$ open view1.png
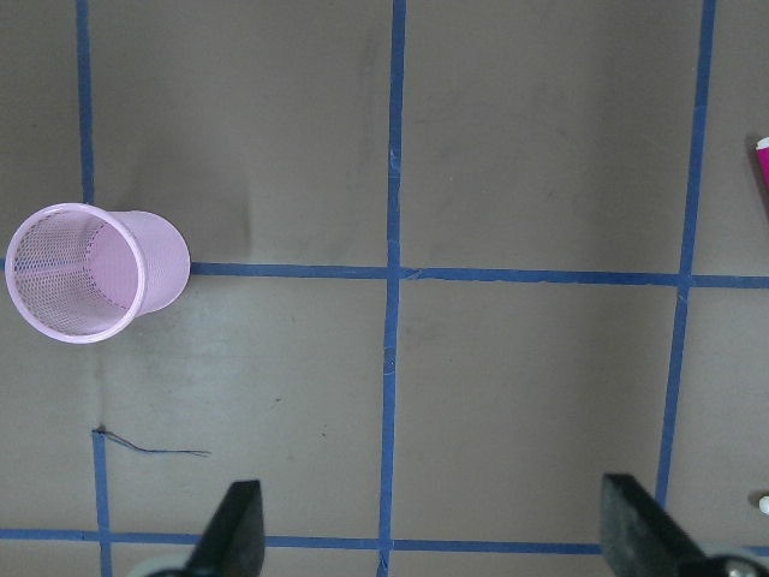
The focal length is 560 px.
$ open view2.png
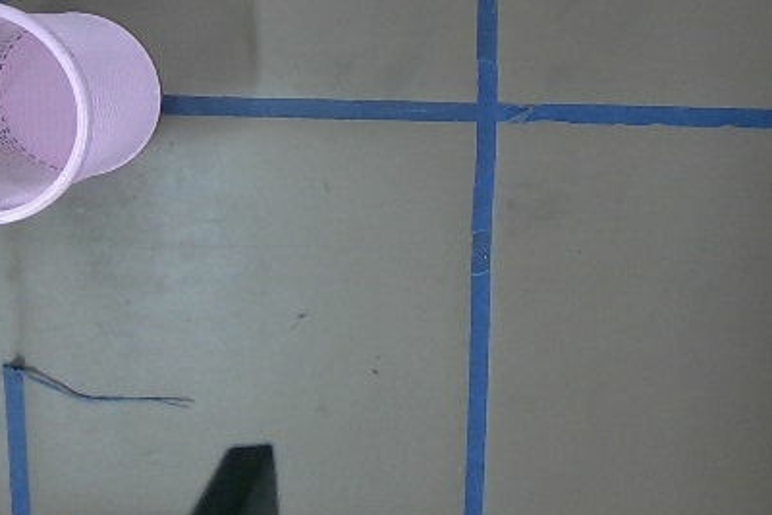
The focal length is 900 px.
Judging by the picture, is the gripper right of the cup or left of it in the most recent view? right
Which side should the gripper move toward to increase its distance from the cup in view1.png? right
